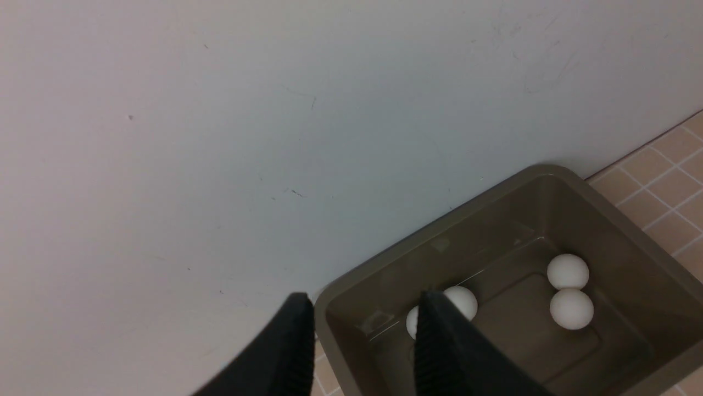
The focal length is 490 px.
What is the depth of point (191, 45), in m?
0.278
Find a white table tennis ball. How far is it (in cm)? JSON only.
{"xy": [572, 304], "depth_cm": 49.3}
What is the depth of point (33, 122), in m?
0.267
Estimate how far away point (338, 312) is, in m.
0.508
